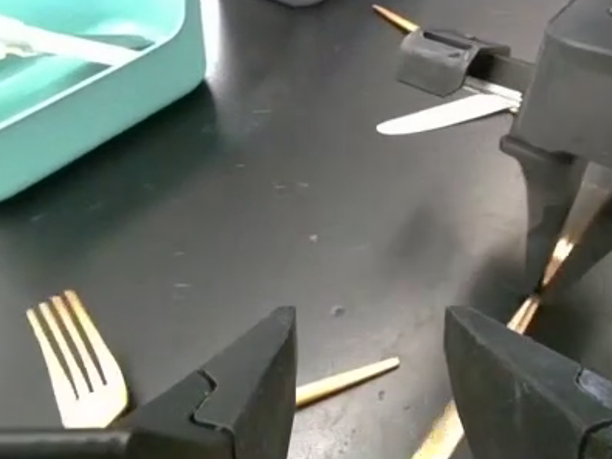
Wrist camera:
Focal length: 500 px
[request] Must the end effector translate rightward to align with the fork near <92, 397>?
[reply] No
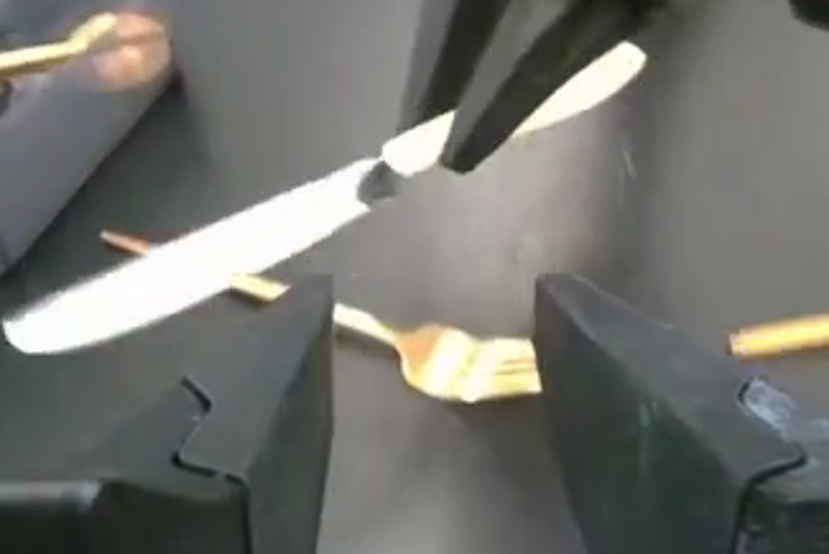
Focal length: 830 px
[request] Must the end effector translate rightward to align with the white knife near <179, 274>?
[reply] No
